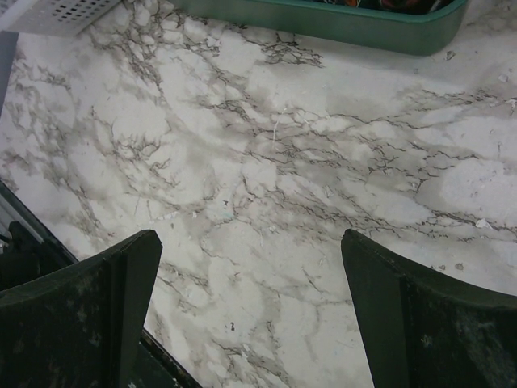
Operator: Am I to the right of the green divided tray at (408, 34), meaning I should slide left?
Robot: No
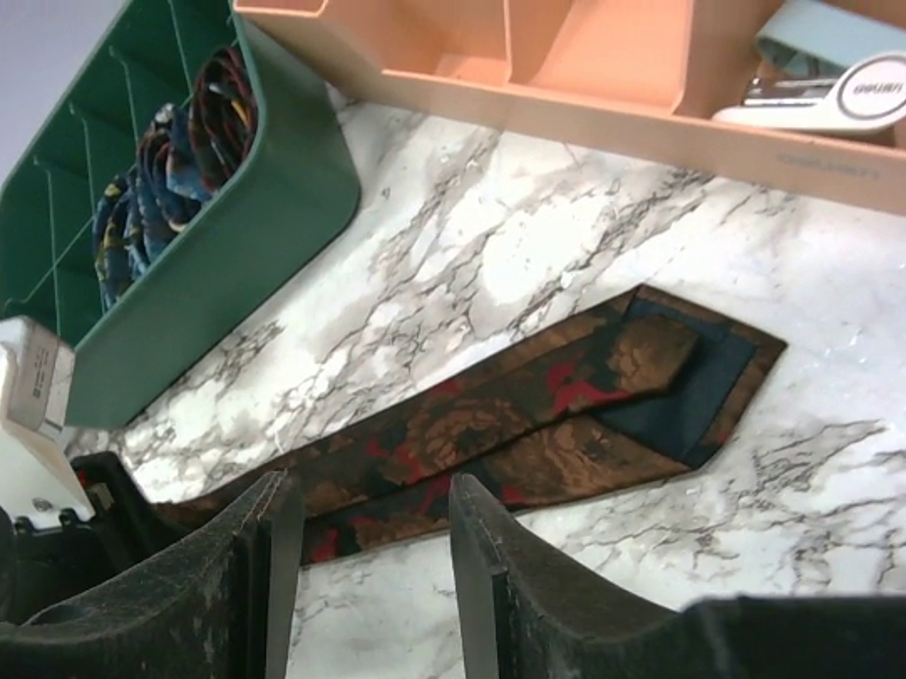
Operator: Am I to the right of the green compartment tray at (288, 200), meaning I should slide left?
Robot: Yes
